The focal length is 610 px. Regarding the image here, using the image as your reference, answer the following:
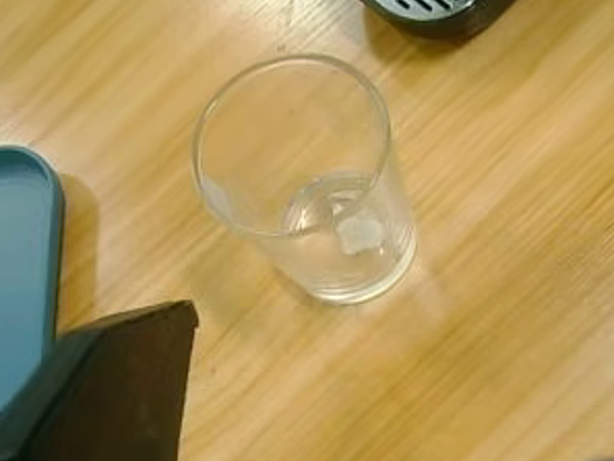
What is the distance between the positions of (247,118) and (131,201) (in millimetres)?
116

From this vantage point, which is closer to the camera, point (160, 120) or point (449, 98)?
point (449, 98)

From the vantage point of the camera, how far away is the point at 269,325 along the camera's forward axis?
0.972 feet

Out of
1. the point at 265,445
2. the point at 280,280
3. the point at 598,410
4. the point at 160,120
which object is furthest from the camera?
the point at 160,120

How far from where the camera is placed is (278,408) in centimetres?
27.8

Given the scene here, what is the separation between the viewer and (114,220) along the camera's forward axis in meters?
0.348

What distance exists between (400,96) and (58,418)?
270 millimetres

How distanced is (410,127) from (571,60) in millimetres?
85

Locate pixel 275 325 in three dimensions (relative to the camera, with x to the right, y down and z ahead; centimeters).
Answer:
(-1.5, 4.5, 29.5)

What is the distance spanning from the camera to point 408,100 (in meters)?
0.322

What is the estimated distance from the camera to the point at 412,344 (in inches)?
10.62

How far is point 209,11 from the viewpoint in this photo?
1.259 feet

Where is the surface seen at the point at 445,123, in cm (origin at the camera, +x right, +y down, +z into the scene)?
(6.8, -5.3, 31.0)

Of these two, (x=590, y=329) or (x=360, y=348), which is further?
(x=360, y=348)

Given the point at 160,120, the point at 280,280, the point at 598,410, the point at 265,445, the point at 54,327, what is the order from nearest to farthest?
the point at 598,410
the point at 265,445
the point at 280,280
the point at 54,327
the point at 160,120

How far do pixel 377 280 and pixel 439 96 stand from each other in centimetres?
10.5

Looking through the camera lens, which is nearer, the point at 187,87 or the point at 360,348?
the point at 360,348

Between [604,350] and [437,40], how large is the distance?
18.1cm

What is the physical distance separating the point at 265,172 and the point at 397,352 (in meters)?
0.099

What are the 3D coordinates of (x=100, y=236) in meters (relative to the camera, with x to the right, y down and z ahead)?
(-0.103, 0.005, 0.346)

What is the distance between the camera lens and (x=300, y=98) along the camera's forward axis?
0.261 m

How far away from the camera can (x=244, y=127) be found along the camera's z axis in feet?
0.854

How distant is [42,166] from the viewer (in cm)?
36.2
